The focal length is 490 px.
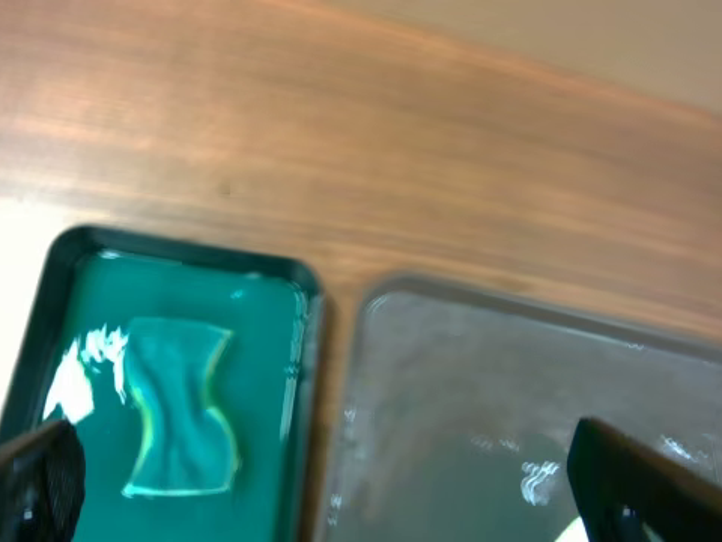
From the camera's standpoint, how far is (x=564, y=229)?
1.504 ft

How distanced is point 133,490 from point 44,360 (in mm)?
107

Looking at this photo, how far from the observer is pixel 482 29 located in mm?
470

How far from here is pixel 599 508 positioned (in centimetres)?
9.0

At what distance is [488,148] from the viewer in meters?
0.460

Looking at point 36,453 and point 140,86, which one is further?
point 140,86

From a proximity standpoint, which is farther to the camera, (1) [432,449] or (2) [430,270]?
(2) [430,270]

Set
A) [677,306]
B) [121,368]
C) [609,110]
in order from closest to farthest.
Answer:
[121,368]
[677,306]
[609,110]

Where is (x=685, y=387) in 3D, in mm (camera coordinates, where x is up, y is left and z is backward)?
(-102, -283, -444)

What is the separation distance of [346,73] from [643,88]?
0.316 m

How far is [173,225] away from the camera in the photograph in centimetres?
36.9

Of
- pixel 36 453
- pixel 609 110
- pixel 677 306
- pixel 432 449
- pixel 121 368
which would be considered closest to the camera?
pixel 36 453

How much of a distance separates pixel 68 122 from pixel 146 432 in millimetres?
248

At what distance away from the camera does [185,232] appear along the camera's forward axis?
0.370 meters

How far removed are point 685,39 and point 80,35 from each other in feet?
1.740

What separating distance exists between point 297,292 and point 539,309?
0.203m

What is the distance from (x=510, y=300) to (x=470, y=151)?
14.2 centimetres

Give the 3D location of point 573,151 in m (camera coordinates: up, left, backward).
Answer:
(0.115, -0.204, -0.485)

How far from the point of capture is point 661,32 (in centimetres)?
45.4

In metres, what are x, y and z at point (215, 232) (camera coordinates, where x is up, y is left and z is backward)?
(0.030, 0.114, -0.376)

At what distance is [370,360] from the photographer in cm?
37.9

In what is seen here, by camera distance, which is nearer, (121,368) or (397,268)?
(121,368)

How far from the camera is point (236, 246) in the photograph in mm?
377
